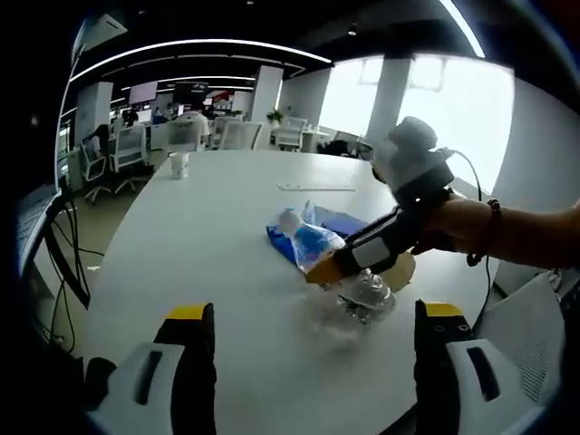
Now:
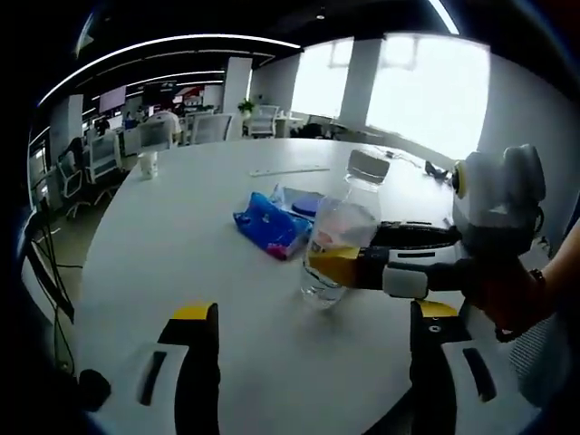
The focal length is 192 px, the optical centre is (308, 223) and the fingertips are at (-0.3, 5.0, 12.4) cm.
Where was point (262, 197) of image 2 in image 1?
[295, 213]
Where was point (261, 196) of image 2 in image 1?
[294, 212]
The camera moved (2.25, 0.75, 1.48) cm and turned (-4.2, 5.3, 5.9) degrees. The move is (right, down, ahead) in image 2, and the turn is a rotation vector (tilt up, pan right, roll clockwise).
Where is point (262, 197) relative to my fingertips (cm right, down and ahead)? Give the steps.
In image 1: (295, 213)
Lens distortion: too large to triangulate
Depth by eye ≈ 32.9 cm
Right of the camera ≈ -8.1 cm
Down from the camera ≈ -4.6 cm
Offset = (right, down, depth) - fingertips = (-8.1, -4.6, 32.9) - (-0.3, 5.0, 12.4) = (-7.8, -9.6, 20.5) cm
If I closed now, would that point be between the fingertips? no
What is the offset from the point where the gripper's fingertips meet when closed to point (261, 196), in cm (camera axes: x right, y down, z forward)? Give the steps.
In image 1: (294, 212)
Lens distortion: too large to triangulate
Depth by eye ≈ 32.9 cm
Right of the camera ≈ -8.3 cm
Down from the camera ≈ -4.8 cm
Offset = (right, down, depth) - fingertips = (-8.3, -4.8, 32.9) - (-0.3, 5.0, 12.4) = (-8.0, -9.8, 20.5) cm
If I closed now, would that point be between the fingertips? no
